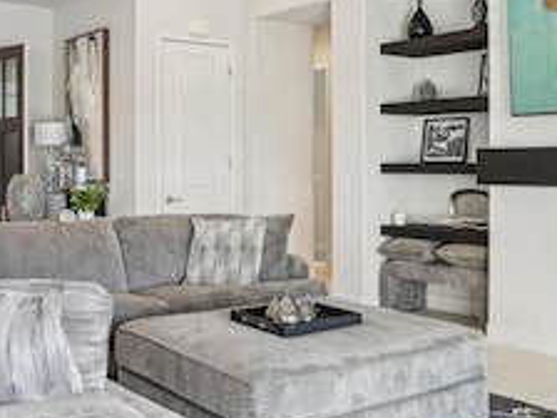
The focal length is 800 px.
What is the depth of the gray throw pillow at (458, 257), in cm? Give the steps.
Edges: (435, 252), (487, 259)
Real size ≈ 35.7 cm
Apparent size = √((487 − 435)² + (259 − 252)²) = 52 px
Depth = focal length × real size / apparent size = 800 × 35.7 / 52 = 549.2 cm
